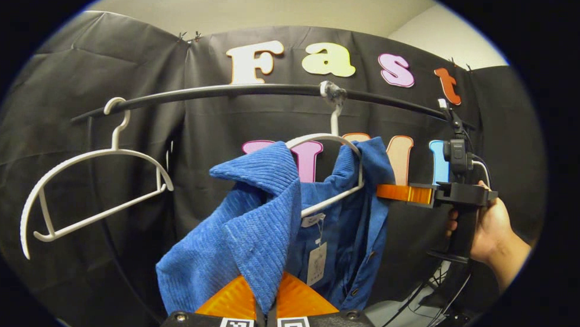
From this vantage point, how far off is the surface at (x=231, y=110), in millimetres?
722 millimetres
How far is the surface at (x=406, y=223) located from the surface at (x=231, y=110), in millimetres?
886 millimetres
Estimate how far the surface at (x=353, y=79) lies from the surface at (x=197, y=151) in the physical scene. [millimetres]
750 millimetres
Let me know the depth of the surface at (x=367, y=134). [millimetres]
692 millimetres
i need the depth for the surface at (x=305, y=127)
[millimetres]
708 millimetres
